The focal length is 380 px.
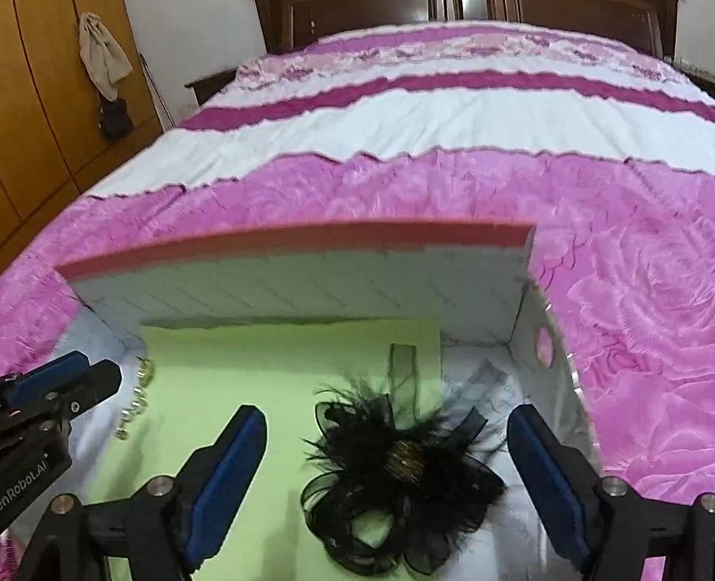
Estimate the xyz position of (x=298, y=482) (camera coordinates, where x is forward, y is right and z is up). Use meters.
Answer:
(0.155, -0.028, -0.087)

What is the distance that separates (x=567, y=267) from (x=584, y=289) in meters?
0.021

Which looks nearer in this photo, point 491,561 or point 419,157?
point 491,561

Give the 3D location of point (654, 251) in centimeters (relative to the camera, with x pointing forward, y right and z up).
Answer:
(20.5, 20.8, 3.1)

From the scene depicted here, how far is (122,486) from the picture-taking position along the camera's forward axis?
164 mm

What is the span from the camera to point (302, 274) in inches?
6.61

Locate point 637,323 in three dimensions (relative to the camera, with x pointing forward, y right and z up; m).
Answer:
(0.169, 0.156, -0.017)

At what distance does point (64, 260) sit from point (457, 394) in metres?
0.489

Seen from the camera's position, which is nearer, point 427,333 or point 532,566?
point 532,566

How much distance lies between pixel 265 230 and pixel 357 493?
0.362ft

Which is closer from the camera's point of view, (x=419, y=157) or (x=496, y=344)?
(x=496, y=344)

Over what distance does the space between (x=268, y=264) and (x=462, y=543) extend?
0.144 m

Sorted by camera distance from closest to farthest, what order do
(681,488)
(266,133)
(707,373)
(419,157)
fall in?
(681,488) → (707,373) → (419,157) → (266,133)

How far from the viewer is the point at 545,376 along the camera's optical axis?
136 millimetres

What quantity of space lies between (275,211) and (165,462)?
0.738 ft

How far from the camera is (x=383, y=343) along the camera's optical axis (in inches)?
7.42

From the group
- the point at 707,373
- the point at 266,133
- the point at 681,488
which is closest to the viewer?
the point at 681,488

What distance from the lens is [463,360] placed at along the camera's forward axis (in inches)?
7.25

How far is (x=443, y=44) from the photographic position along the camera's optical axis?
3.200ft

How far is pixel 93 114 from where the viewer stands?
59.59 inches

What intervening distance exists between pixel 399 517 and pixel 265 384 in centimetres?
11.1

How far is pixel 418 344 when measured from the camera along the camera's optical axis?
0.613ft

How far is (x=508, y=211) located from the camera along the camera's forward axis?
0.264m
